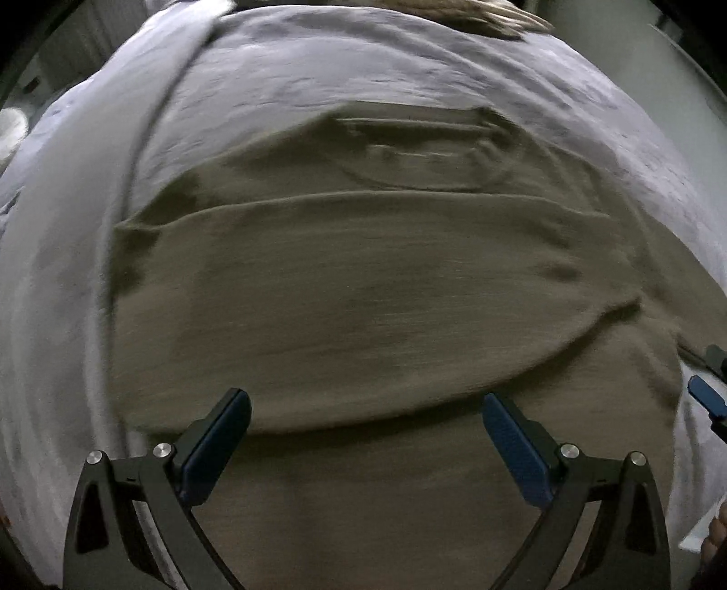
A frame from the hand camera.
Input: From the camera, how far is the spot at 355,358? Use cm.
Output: roughly 13.4 centimeters
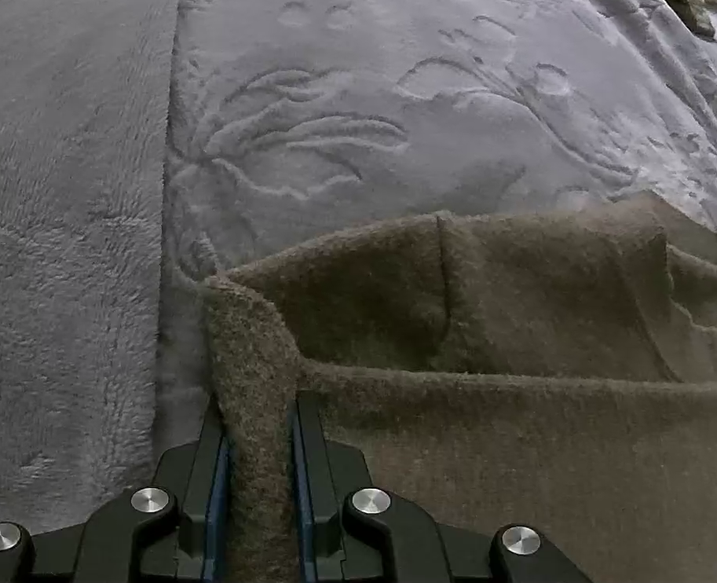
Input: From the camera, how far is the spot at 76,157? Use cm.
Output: roughly 11.1 centimeters
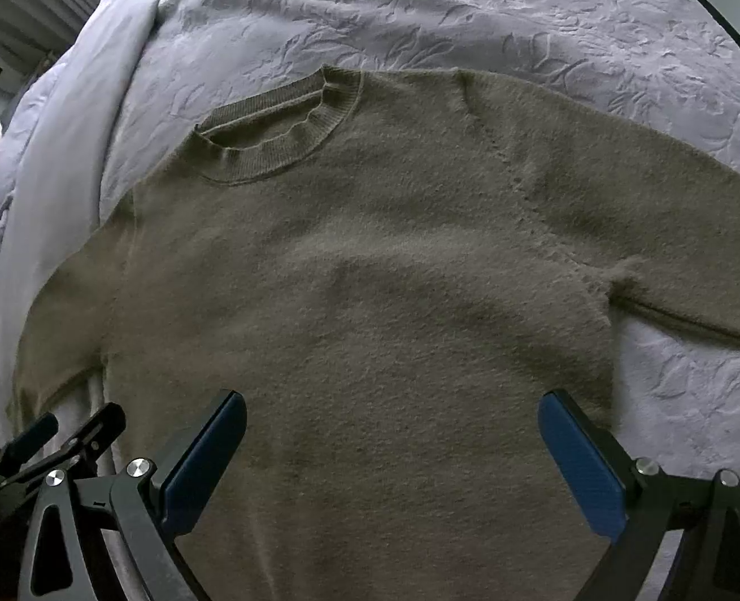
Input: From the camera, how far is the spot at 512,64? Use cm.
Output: roughly 20.8 centimeters
